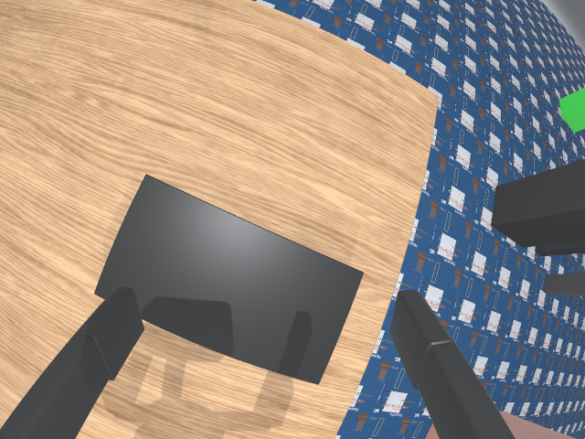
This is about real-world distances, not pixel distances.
Pixel (574,247) and pixel (211,376) are 1805 mm apart.
Measured from the camera, pixel (211,376) is 236 mm away.
From the lens, pixel (574,247) is about 1099 mm away.
The range from the camera to the box at (229,283) is 221 mm.
Comparing pixel (76,299) with pixel (487,181), the object at greater depth is pixel (487,181).
The depth at pixel (267,14) is 300 mm.
